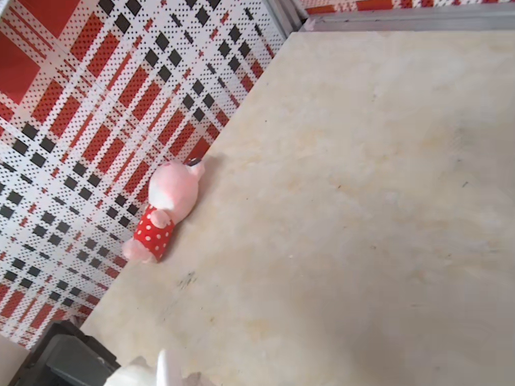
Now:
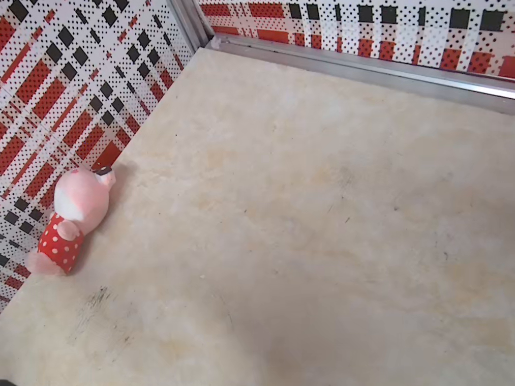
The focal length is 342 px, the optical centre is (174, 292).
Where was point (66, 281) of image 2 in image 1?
[157, 267]
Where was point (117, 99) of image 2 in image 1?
[208, 96]
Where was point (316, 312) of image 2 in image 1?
[423, 287]
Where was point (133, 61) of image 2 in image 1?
[224, 57]
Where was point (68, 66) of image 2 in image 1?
[163, 68]
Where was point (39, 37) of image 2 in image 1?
[139, 45]
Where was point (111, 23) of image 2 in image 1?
[203, 23]
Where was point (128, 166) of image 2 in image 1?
[217, 157]
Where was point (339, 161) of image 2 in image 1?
[455, 121]
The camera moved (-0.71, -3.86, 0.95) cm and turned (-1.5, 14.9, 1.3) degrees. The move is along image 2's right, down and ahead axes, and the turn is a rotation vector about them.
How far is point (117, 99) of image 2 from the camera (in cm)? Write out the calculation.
Same point in image 1: (208, 96)
Lens distortion: small, but non-square pixels can throw off triangulation
Depth by eye ≈ 66.7 cm
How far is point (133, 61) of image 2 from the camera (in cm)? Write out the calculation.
Same point in image 1: (224, 57)
Lens distortion: small, but non-square pixels can throw off triangulation
Depth by eye ≈ 64.9 cm
